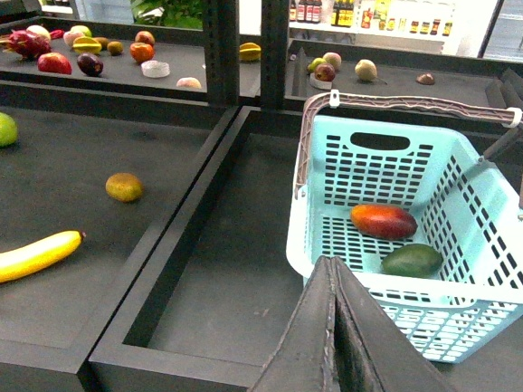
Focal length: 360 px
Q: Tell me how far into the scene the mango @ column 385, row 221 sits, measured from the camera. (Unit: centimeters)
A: 63.9 cm.
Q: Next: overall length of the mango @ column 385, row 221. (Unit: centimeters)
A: 11.6 cm.
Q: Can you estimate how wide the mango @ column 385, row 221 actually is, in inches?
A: 2.4 in.
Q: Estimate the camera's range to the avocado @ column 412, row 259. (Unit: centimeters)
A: 56.2 cm.
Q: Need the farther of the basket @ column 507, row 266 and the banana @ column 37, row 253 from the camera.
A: The banana.
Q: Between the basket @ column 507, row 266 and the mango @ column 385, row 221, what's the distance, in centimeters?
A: 23.3 cm.
